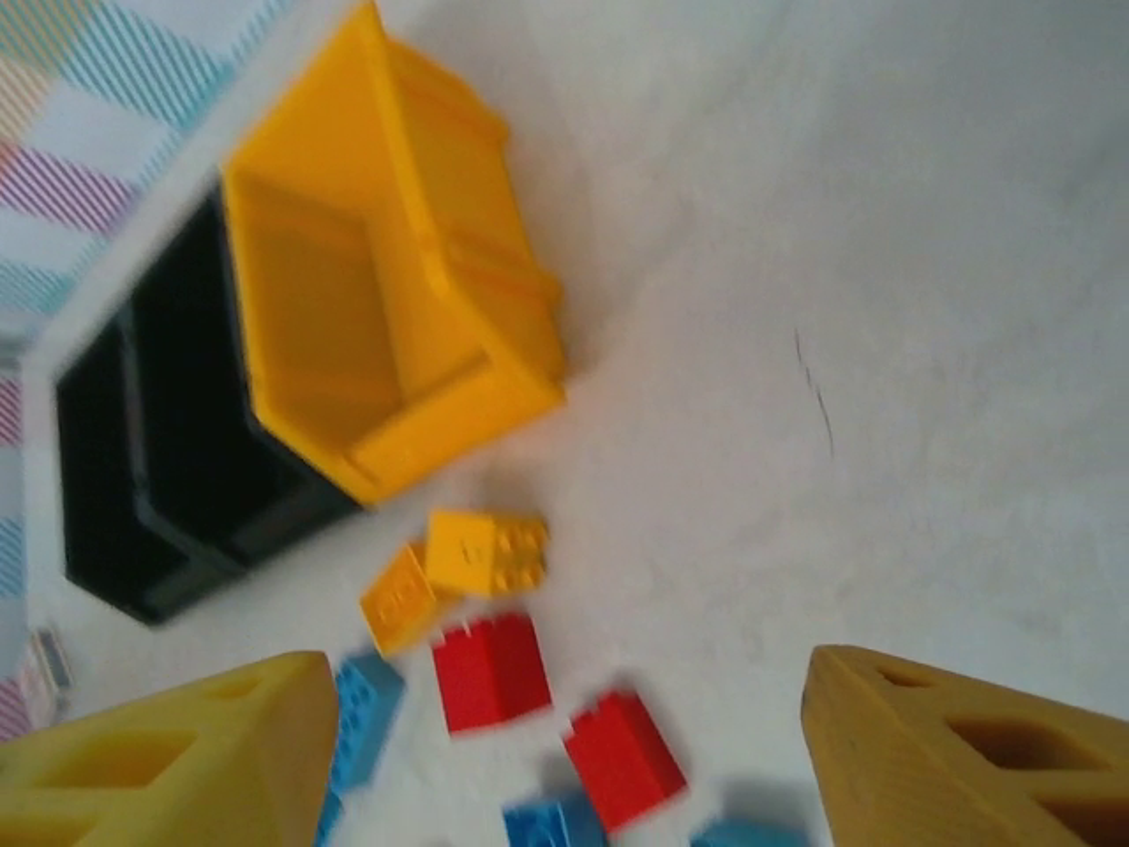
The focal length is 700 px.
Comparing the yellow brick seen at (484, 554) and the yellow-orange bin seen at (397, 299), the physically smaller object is the yellow brick.
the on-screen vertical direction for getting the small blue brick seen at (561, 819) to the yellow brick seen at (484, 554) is up
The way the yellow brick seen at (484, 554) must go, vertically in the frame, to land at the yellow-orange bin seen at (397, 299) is up.
